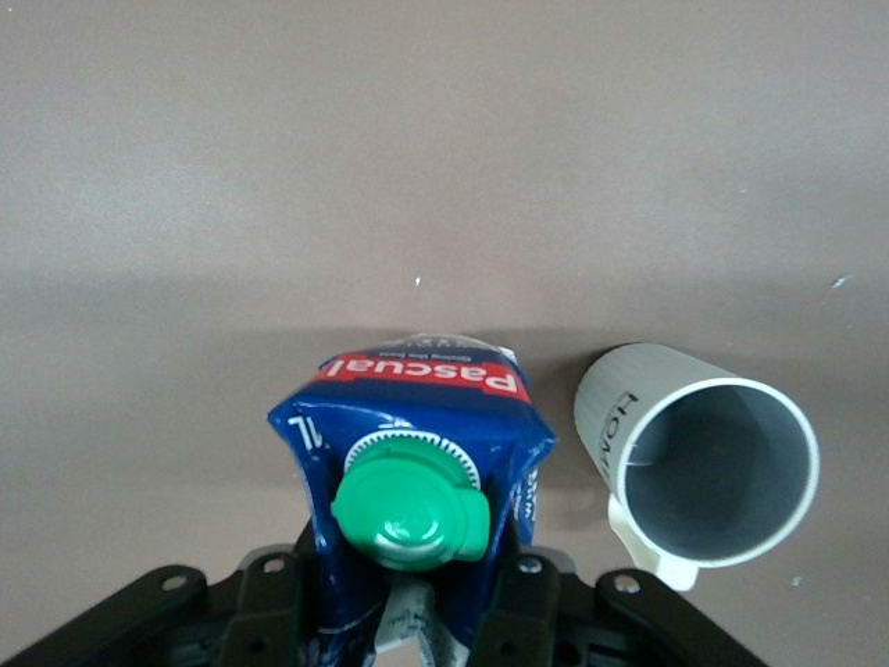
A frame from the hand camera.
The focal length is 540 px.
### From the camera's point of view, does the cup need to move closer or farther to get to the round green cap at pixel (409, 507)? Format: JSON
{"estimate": "closer"}

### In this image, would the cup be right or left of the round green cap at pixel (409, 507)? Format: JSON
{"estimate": "right"}

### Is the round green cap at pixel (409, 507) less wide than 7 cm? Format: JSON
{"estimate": true}

